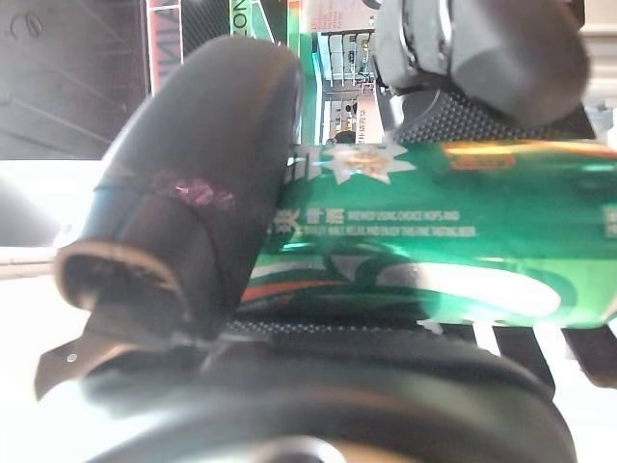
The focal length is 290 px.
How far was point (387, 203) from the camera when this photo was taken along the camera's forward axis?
0.072 m

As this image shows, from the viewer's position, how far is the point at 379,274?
71 millimetres

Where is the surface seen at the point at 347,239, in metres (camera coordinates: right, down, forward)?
(0.015, 0.002, 0.070)

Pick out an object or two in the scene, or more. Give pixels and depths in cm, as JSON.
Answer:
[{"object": "can", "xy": [433, 241], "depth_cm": 7.0}]

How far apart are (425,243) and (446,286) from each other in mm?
13

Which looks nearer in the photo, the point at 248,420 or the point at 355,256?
the point at 248,420

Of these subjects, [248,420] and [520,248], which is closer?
[248,420]

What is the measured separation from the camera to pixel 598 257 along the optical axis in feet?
0.224

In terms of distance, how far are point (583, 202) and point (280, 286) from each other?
0.075 metres

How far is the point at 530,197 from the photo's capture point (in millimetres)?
70

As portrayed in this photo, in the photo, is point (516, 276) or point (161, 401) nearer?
point (161, 401)

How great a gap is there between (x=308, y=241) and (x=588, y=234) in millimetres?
66

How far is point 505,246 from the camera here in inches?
2.74

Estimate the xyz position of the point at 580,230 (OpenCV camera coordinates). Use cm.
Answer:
(7.0, 0.0, 6.8)

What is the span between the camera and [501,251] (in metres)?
0.070

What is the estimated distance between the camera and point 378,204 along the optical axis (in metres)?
0.072

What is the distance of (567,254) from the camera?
0.069m

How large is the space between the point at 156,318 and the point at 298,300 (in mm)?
34
